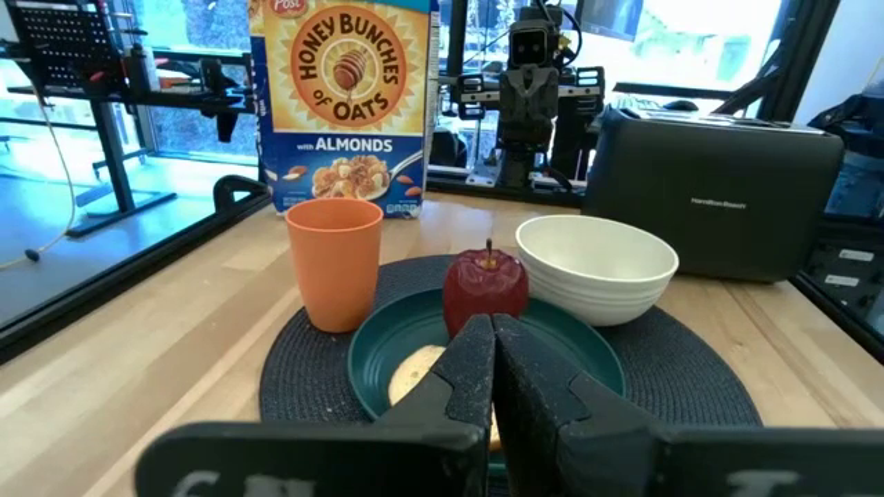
the cup at (x=321, y=236) width, estimated (inches): 2.7
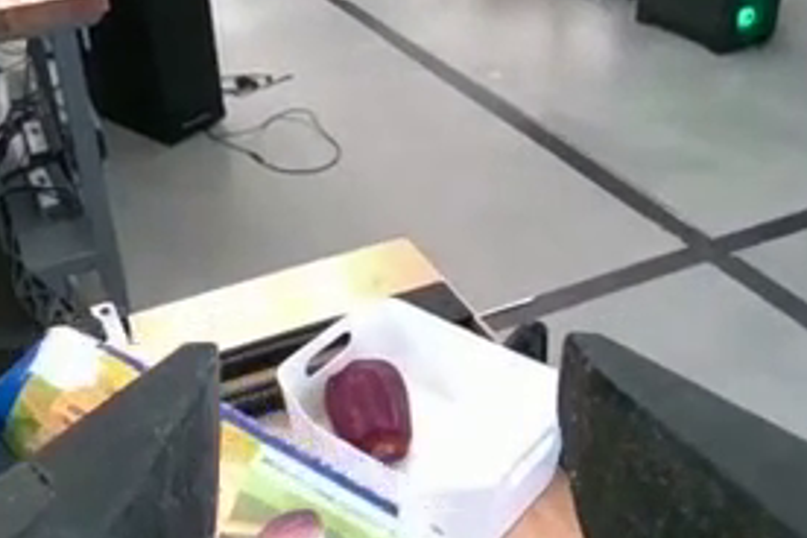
the red fruit at (x=364, y=396) width, estimated (inches): 2.4
